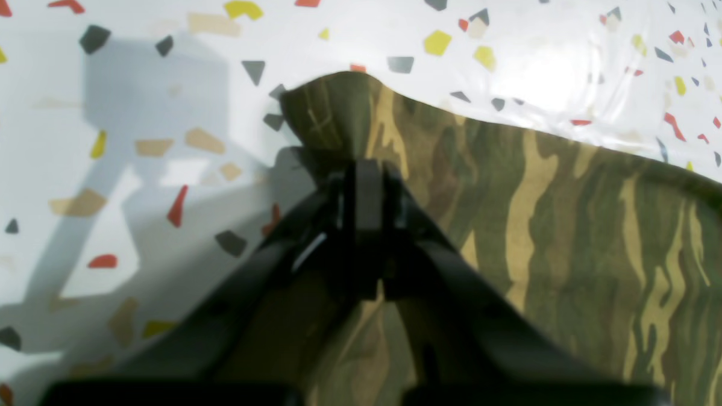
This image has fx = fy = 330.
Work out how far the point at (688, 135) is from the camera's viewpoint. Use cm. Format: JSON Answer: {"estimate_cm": 18.9}
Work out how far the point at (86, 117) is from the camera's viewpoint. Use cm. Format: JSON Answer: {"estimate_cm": 11.2}
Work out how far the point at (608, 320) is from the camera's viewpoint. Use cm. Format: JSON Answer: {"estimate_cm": 16.0}
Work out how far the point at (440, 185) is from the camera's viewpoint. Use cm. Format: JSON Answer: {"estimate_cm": 14.2}
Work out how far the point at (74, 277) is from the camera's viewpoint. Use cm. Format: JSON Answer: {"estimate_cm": 10.6}
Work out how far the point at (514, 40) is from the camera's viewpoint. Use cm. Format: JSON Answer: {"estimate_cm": 16.1}
